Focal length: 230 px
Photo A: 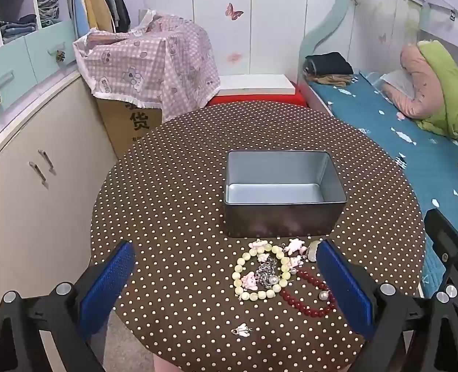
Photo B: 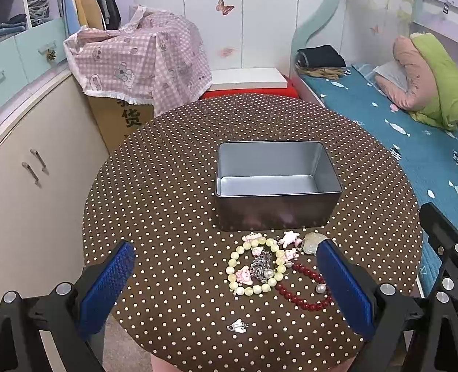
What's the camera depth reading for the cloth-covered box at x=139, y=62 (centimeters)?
Measured from the camera, the cloth-covered box at x=139, y=62 is 78.6 centimetres away.

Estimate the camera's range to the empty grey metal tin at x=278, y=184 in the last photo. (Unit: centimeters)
The z-distance from the camera to the empty grey metal tin at x=278, y=184 in the last photo is 33.1 centimetres.

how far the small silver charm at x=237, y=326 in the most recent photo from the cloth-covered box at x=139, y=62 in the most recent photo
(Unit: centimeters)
The distance separating the small silver charm at x=237, y=326 in the most recent photo and the cloth-covered box at x=139, y=62 in the most recent photo is roughly 96.1 centimetres.

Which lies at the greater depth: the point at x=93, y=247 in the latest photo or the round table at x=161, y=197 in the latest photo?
Comparing the point at x=93, y=247 in the latest photo with the round table at x=161, y=197 in the latest photo, the object at greater depth is the round table at x=161, y=197 in the latest photo.

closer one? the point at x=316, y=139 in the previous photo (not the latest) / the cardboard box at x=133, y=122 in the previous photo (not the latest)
Of the point at x=316, y=139 in the previous photo (not the latest) and the cardboard box at x=133, y=122 in the previous photo (not the latest), the camera is closer to the point at x=316, y=139 in the previous photo (not the latest).

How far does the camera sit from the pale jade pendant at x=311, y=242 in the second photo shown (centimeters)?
Measured from the camera, the pale jade pendant at x=311, y=242 in the second photo shown is 25.7 centimetres away.

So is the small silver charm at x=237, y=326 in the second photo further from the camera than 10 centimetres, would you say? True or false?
true

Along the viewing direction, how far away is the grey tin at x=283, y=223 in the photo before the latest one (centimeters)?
Along the camera's viewing axis, the grey tin at x=283, y=223 in the photo before the latest one is 26.4 centimetres out.

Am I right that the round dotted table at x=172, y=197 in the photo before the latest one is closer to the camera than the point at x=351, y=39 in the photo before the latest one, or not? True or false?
true

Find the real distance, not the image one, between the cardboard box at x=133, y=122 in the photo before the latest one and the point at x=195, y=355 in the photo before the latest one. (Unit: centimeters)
The segment joining the cardboard box at x=133, y=122 in the photo before the latest one and the point at x=195, y=355 in the photo before the latest one has a length of 110.7 centimetres.

